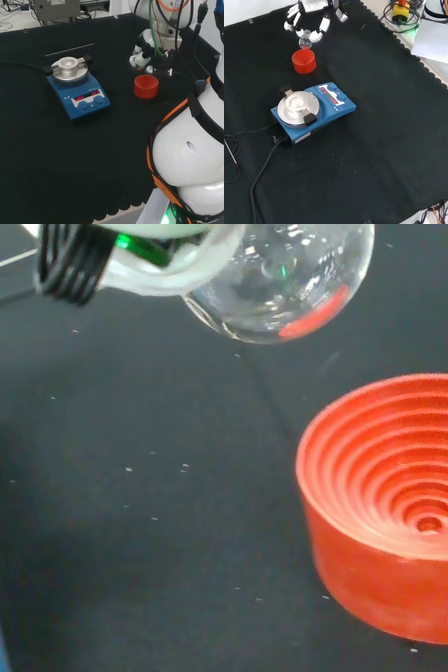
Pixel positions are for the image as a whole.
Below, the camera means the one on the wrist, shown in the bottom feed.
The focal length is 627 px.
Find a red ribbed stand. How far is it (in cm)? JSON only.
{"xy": [415, 550], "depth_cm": 20.2}
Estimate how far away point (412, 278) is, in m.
0.399
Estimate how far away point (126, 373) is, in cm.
39.7
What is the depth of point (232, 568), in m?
0.273
